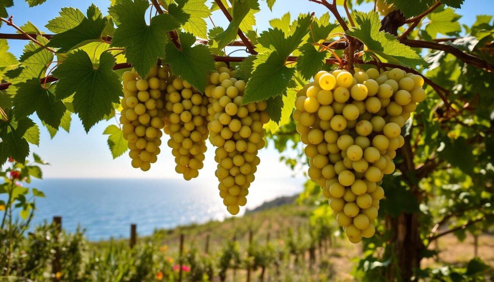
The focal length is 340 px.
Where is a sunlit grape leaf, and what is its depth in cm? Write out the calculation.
Pixel: (89, 86)
Opposite edges: (74, 52), (103, 118)
Span in pixels = sqrt((103 - 74)**2 + (118 - 52)**2) = 72 px
True span ~ 11.5 cm
Depth = focal length * true span / span in pixels = 340 * 11.5 / 72 = 54.3 cm
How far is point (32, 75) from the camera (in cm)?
59.7
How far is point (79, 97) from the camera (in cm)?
53.4
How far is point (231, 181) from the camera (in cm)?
53.1
